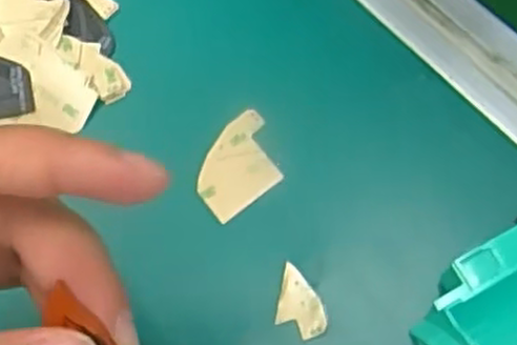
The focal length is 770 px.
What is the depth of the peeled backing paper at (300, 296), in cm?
27.0
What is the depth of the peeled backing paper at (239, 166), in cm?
29.7
